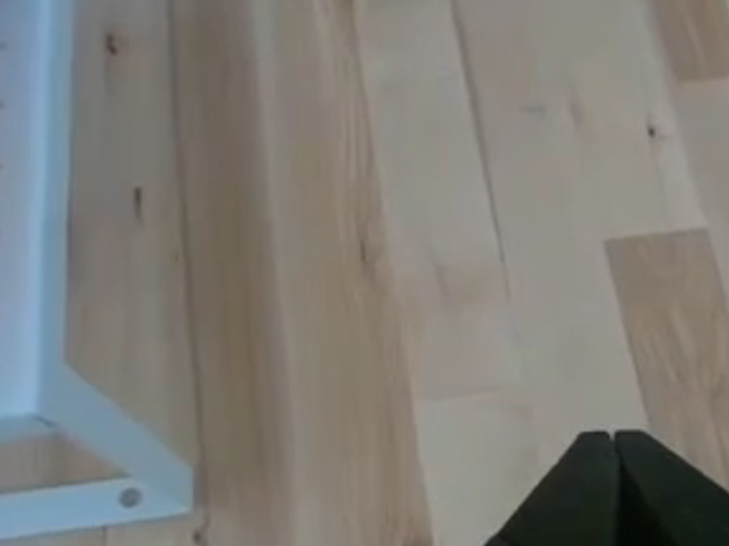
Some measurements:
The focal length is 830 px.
> Are the camera and the spot at pixel [212, 217] separated by more than 800 mm? True or false?
False.
> Are the camera and the spot at pixel [125, 222] separated by more than 200 mm? True or false?
True.
> Are the camera and the spot at pixel [237, 435] separated by more than 400 mm? True or false?
False.
> Are the camera and the spot at pixel [270, 283] separated by more than 220 mm? True or false?
True.
> Are the camera and the spot at pixel [92, 59] separated by more than 600 mm? True or false?
False.
> Are the camera and the spot at pixel [90, 460] separated by more than 200 mm? True or false?
True.
> I'd like the distance from the camera to the spot at pixel [62, 8]. I need it in mm.
The depth of the spot at pixel [62, 8] is 221 mm.
> So how far is the spot at pixel [125, 222] from the spot at pixel [92, 59], in mm?
The spot at pixel [125, 222] and the spot at pixel [92, 59] sit about 79 mm from each other.
